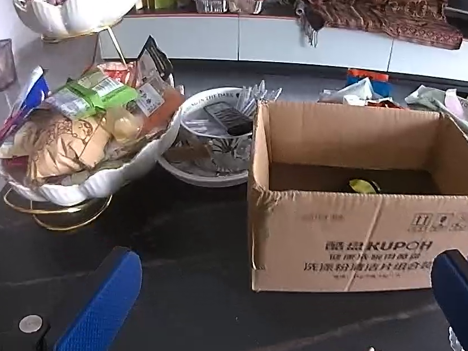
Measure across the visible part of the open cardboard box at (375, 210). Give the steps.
Physical size ≈ 20.7 cm
Endpoints: (375, 292), (377, 108)
Apparent size = sqrt((377 - 375)^2 + (292 - 108)^2) = 184 px
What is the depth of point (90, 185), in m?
0.321
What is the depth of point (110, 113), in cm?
38.3
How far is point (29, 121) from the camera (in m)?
0.380
